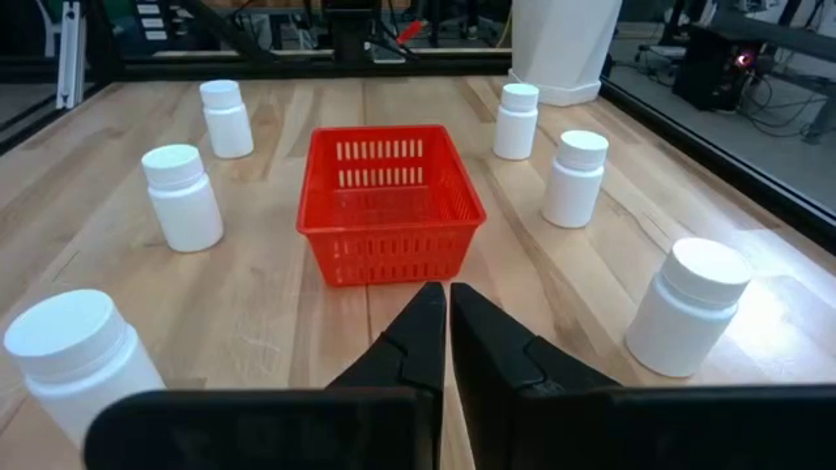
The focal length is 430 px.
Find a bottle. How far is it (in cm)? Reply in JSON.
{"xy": [180, 193], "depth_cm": 28.6}
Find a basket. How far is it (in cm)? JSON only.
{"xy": [389, 206], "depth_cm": 36.5}
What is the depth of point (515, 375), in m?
0.063
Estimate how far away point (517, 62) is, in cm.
60.4
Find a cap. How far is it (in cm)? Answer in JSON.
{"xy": [173, 165], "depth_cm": 27.7}
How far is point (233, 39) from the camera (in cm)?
62.7
